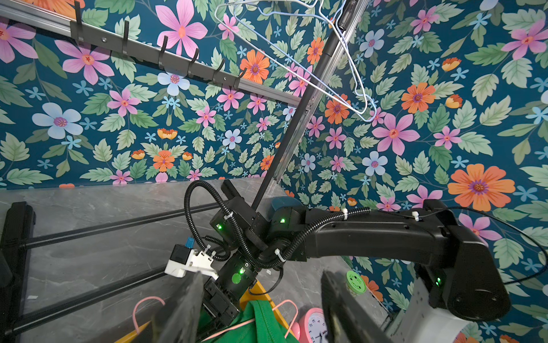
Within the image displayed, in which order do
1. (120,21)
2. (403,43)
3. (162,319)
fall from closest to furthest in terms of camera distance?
1. (162,319)
2. (120,21)
3. (403,43)

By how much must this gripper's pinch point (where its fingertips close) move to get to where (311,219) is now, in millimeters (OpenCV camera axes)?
(71, 16, 195)

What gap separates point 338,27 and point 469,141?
0.467 m

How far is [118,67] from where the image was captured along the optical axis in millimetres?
472

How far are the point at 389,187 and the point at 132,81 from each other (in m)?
0.863

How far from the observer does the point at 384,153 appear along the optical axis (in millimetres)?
691

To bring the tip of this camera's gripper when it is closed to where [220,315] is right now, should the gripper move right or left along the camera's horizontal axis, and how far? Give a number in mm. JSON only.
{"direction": "left", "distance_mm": 69}

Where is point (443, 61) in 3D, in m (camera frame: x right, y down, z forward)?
(0.519, -0.304, 0.554)

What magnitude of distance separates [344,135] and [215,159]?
21.81 inches

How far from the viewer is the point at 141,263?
46.6 centimetres

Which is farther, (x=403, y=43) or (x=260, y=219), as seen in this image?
(x=403, y=43)

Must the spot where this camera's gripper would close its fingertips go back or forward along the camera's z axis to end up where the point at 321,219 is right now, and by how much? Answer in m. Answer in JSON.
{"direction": "forward", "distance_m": 0.186}

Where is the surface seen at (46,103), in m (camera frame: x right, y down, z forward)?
(-0.507, -0.151, 0.443)

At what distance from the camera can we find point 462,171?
53.6 centimetres

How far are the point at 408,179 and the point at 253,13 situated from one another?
695 mm

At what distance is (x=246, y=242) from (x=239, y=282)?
0.060 meters

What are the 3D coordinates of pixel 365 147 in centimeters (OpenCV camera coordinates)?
(39.2, -9.1, 74.1)

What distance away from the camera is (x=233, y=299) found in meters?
0.309

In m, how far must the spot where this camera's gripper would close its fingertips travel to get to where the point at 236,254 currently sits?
0.255

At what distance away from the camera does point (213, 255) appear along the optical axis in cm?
33.4

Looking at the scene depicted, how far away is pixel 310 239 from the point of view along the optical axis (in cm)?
27.5

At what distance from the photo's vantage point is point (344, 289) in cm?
7.8

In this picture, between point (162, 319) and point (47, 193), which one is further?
point (47, 193)

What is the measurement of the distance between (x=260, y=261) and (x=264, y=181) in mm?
337

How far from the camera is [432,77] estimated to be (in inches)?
22.61

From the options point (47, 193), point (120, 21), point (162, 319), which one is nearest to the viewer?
point (162, 319)

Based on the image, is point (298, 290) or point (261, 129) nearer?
point (298, 290)
